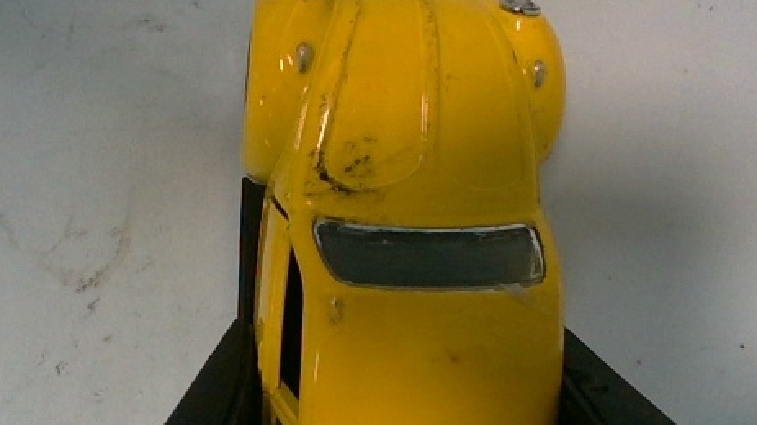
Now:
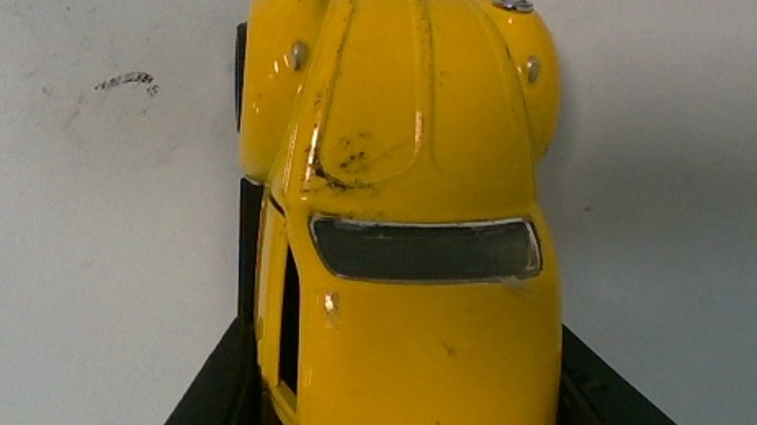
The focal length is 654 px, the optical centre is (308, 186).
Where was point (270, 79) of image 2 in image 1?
moved
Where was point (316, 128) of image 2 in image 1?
moved
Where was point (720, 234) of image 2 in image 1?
out of view
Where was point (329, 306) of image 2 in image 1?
moved
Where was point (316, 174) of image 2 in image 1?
moved
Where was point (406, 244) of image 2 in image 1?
moved
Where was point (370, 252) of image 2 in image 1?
moved
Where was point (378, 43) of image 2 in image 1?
moved
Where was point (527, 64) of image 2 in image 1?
moved
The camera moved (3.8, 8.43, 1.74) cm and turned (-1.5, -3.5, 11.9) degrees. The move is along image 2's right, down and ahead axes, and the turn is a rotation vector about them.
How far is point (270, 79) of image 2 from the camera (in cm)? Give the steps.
Match in image 1: it moved, so can't triangulate
Depth ≈ 8.7 cm
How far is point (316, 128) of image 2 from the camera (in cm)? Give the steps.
Match in image 1: it moved, so can't triangulate
Depth ≈ 8.2 cm
